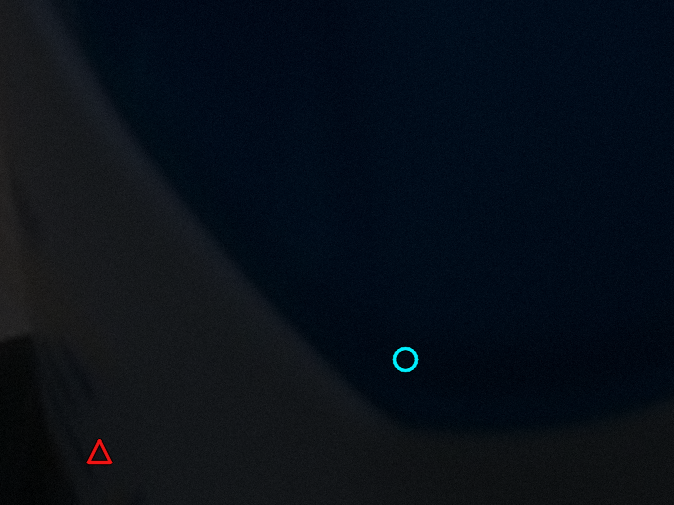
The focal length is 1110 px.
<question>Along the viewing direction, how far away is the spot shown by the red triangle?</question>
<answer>0.054 m</answer>
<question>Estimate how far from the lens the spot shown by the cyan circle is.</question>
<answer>0.038 m</answer>
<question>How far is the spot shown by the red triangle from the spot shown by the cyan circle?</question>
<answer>0.023 m</answer>
